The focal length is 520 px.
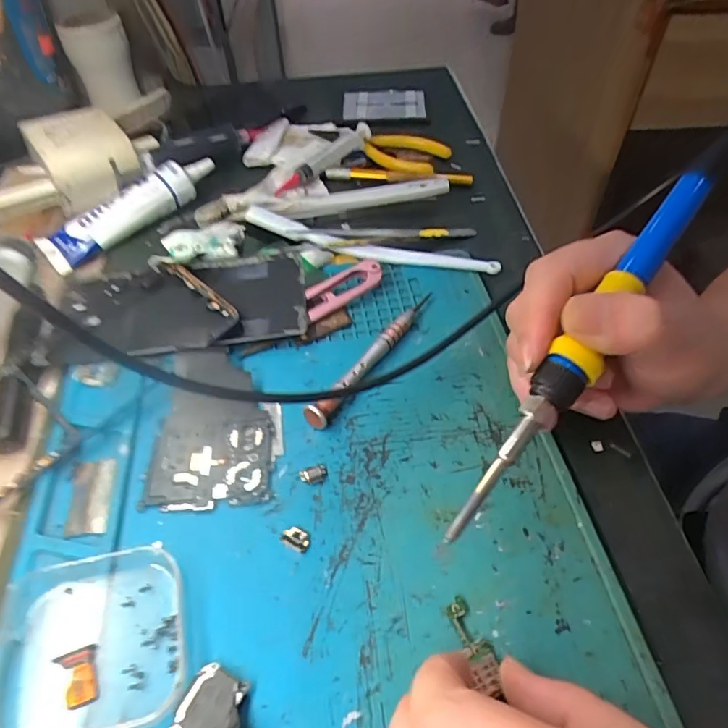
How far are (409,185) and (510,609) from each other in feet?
0.925

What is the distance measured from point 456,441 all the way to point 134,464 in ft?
0.521

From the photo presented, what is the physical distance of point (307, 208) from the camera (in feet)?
1.240

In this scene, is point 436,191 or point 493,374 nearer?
point 493,374

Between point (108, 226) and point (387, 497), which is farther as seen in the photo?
point (108, 226)

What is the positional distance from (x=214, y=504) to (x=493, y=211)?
284 millimetres

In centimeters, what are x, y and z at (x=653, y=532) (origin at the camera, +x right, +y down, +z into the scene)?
(12.6, 7.3, 22.8)

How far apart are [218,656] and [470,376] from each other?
7.02 inches

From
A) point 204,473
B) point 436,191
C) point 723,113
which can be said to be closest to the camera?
point 204,473

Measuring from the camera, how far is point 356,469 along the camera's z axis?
0.253 m

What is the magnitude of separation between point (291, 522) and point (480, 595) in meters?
0.086

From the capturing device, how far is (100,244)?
0.372 metres

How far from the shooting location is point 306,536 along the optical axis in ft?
0.755

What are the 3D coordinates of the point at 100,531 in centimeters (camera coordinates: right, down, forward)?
(-11.9, 7.6, 23.7)

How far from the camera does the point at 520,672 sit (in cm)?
18.3

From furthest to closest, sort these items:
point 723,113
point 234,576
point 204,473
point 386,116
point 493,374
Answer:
point 723,113
point 386,116
point 493,374
point 204,473
point 234,576

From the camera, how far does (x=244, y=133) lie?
0.434 meters

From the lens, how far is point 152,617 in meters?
0.210

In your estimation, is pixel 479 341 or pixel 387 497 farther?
pixel 479 341

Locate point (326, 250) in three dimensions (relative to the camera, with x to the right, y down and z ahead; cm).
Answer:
(-2.5, -7.6, 35.2)

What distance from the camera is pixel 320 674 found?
19.8 centimetres

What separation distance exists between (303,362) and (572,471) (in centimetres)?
15.1

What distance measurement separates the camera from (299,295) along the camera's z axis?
320 millimetres
